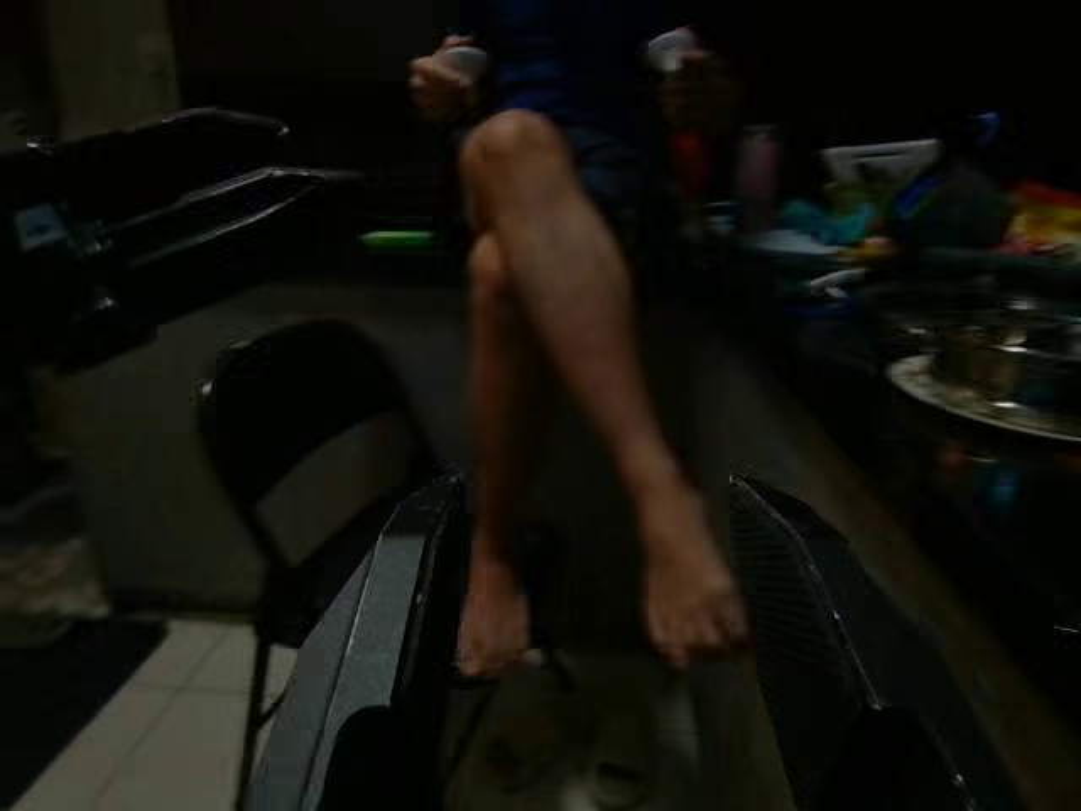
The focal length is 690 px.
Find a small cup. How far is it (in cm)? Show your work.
Pixel: (666, 51)
Endpoints: (653, 67), (690, 30)
Size in the image = sqrt((690 - 653)**2 + (67 - 30)**2) = 52 px
Physical size ~ 6.8 cm
Depth = focal length * physical size / size in the image = 690 * 6.8 / 52 = 90.2 cm
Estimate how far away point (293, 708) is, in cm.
6.7
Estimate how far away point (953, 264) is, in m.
0.83
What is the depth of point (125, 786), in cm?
107.5
